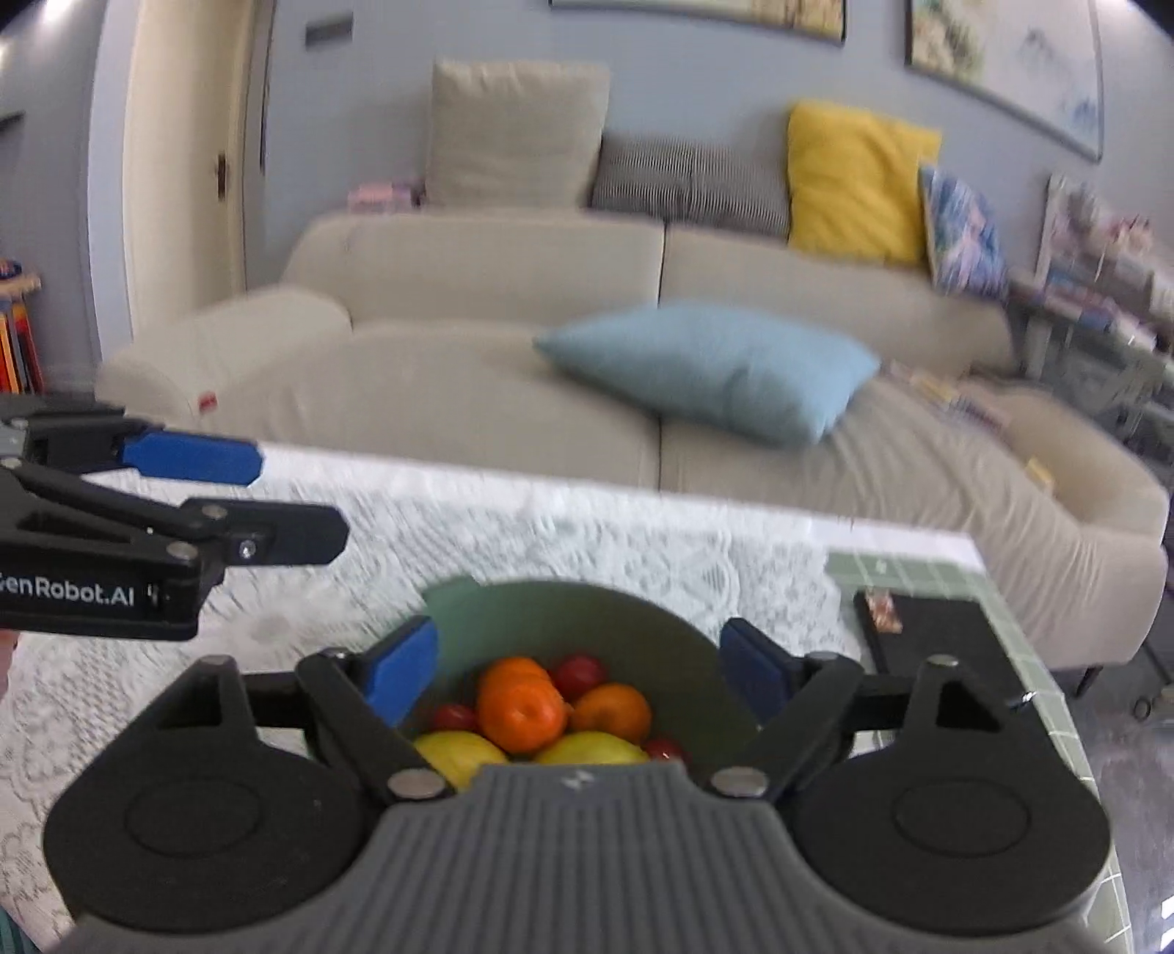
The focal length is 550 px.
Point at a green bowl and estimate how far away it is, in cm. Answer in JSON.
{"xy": [548, 621], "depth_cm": 31.5}
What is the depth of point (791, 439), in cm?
64.4
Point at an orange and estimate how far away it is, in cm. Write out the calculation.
Pixel: (613, 707)
Opposite edges: (575, 702), (651, 719)
Apparent span = sqrt((651 - 575)**2 + (719 - 702)**2) = 78 px
True span ~ 4.2 cm
Depth = focal length * true span / apparent span = 550 * 4.2 / 78 = 29.6 cm
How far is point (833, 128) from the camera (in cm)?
101.4
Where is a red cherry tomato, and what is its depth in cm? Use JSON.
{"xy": [580, 671], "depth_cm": 30.4}
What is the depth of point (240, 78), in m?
1.858
